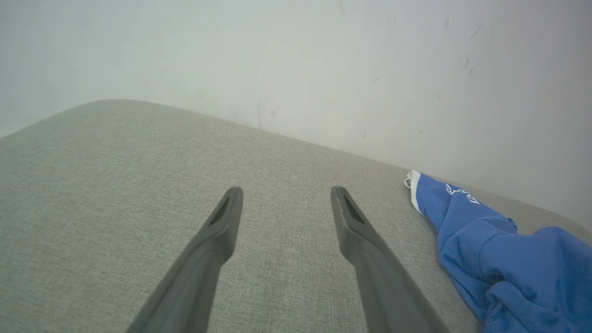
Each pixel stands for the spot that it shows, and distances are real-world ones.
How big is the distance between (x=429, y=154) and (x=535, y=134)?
24.9 centimetres

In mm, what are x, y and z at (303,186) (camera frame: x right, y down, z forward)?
(11, 32, 284)

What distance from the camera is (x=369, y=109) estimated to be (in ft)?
1.737

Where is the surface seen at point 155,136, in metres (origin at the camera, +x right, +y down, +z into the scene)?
(-0.191, -0.034, 0.311)

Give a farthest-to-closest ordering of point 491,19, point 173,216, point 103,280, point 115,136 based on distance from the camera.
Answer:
point 491,19 > point 115,136 > point 173,216 > point 103,280

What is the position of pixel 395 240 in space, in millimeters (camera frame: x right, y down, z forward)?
(106, 84, 241)

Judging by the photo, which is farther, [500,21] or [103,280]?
[500,21]

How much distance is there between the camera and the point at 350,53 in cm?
47.0

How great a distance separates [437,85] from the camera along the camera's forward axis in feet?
1.601

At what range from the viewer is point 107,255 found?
0.542 ft

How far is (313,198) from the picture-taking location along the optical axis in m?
0.268

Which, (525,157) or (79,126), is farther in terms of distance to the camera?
(525,157)

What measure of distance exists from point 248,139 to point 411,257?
0.901 ft

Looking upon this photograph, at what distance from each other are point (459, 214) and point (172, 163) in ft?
1.078

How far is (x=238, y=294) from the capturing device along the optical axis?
0.537 feet

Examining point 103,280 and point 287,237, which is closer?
point 103,280

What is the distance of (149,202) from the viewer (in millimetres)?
211

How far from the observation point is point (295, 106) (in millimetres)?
541

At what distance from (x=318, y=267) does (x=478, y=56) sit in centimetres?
53.1

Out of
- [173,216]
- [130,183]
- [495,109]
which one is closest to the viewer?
[173,216]

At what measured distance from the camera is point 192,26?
466 millimetres

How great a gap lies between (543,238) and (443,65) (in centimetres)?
39.7

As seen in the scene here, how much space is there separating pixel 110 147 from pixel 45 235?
131 millimetres
